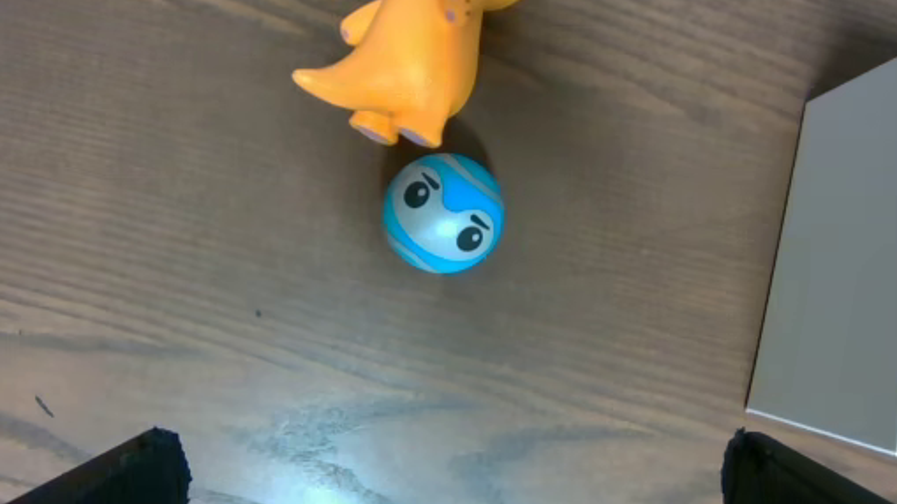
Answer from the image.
What is the vector from the point where the gripper's fingertips close together to the blue face ball? Camera axes: x right, y down, z forward. Unit: cm. -> (-0.2, -5.2, 15.9)
In cm, what are the coordinates of the orange dinosaur toy in a camera-aligned frame (x right, y down, z forward) whose origin is the gripper's fingertip point? -> (-2.0, -11.5, 16.5)
